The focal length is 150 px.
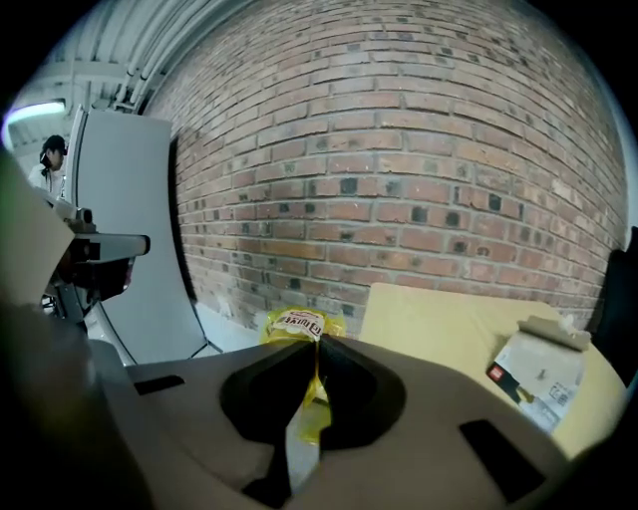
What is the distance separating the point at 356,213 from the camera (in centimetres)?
36.4

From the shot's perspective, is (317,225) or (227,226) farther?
(227,226)

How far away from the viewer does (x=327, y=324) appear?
0.119 m

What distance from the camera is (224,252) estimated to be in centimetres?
59.3

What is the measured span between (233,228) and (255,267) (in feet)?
0.579

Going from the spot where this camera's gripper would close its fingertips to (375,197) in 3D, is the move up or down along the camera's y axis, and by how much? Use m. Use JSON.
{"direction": "up", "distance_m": 0.205}

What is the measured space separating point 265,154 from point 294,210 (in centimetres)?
21.1

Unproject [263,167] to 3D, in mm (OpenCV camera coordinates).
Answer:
(-175, -291, 416)

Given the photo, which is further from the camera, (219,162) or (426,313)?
(219,162)

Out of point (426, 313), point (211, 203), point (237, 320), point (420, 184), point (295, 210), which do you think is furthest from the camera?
point (237, 320)

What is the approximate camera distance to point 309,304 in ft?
1.646

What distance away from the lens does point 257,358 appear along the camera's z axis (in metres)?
0.067

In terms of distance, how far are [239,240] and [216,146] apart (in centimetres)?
41.2

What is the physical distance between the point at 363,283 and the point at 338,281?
2.86 inches

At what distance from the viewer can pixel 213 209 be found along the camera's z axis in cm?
55.1

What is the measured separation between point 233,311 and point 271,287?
0.354m

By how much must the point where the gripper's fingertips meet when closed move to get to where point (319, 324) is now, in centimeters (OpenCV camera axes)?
(0.7, 0.0, 1.0)

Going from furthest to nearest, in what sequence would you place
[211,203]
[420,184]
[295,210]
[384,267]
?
[211,203], [295,210], [384,267], [420,184]

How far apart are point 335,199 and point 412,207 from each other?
0.191m

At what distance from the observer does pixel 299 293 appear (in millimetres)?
502

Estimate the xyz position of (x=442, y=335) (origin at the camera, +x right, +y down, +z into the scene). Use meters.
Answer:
(0.212, 0.131, 0.200)

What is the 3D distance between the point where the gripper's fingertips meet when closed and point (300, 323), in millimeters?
12

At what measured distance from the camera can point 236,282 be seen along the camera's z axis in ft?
2.027

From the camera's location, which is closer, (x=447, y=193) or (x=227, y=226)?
(x=447, y=193)

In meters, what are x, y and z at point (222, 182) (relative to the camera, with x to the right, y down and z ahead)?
(-0.377, -0.302, 0.493)

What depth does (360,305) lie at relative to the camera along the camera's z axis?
43.3cm

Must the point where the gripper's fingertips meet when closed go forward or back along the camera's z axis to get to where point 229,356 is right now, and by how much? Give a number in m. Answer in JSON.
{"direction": "back", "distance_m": 0.041}
